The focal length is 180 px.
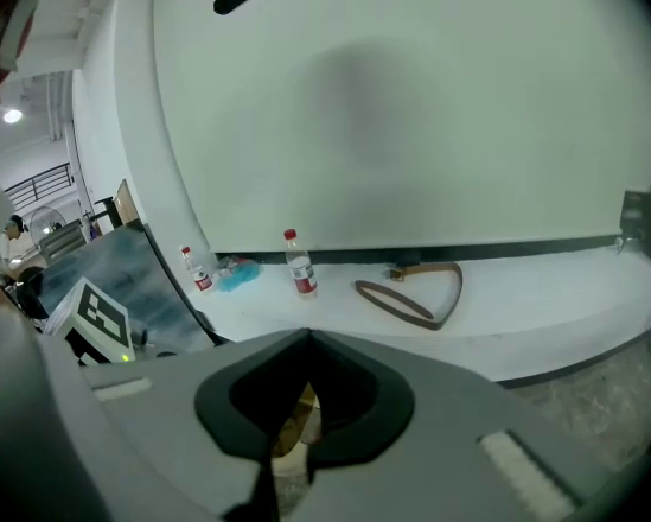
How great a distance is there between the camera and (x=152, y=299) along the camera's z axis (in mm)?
565

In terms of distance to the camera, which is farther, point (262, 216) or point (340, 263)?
point (340, 263)

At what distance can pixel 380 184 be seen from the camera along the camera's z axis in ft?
1.360

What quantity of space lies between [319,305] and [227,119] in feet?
2.199

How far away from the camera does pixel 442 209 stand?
394mm

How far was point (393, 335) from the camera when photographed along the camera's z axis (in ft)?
1.284

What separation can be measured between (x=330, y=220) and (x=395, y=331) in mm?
341

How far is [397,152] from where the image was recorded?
0.360 meters

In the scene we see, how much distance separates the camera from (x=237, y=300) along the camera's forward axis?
62.8cm

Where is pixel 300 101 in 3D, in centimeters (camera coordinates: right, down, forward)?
(-5.8, -40.6, 35.2)

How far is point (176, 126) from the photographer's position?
486 millimetres

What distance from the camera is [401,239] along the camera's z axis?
0.472 m

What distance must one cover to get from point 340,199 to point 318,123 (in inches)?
8.22

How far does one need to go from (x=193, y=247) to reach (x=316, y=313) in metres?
0.693

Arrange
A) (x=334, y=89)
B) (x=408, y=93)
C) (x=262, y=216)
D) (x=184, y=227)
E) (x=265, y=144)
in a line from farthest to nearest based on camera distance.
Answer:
(x=184, y=227) > (x=262, y=216) > (x=265, y=144) > (x=334, y=89) > (x=408, y=93)

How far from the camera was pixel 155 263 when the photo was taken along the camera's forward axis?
1.898ft

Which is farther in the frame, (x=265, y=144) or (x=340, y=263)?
(x=340, y=263)

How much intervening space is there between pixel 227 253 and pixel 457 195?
3.167ft

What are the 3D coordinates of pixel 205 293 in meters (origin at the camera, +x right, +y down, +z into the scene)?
(-0.517, 0.152, 0.682)

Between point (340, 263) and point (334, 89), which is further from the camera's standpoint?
point (340, 263)

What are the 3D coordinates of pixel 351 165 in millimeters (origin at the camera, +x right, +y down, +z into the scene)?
(69, -238, 411)

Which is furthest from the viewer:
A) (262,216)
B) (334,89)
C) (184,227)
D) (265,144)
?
(184,227)

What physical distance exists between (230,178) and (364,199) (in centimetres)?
47.2
